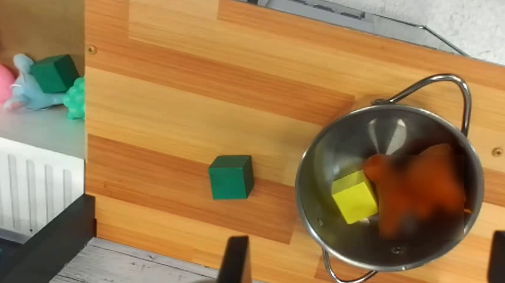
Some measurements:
Prompt: width of the yellow block?
Response: 30 mm

Prompt: The yellow block is how far from the camera?
a. 178 mm
b. 342 mm
Response: b

Prompt: How much is the distance from the brown toy at (429,188) to the yellow block at (355,200)?
a. 56 mm
b. 87 mm
Response: a

